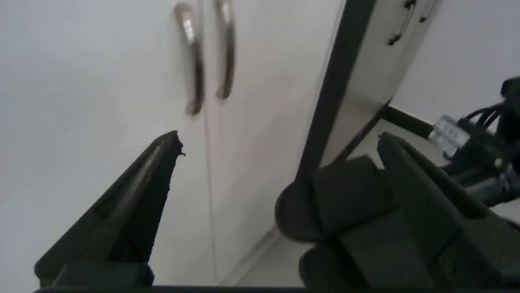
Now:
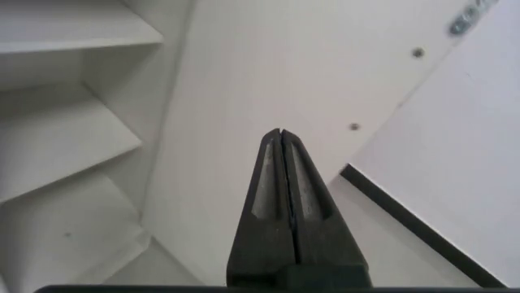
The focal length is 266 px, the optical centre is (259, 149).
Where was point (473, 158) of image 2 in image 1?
out of view
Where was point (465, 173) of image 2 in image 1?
out of view
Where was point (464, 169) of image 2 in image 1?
out of view
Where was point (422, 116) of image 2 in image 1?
out of view
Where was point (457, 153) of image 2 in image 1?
out of view
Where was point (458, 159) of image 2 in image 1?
out of view
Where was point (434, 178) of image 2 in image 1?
out of view
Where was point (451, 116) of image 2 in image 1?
out of view
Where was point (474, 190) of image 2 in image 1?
out of view
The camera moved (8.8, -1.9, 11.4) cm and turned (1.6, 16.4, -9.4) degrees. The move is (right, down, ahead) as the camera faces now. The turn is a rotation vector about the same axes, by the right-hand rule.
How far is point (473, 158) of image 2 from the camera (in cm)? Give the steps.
Same point in image 1: out of view, so can't triangulate
Estimated depth ≈ 85.1 cm
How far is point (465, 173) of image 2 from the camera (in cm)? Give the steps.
Same point in image 1: out of view, so can't triangulate
Estimated depth ≈ 87.4 cm
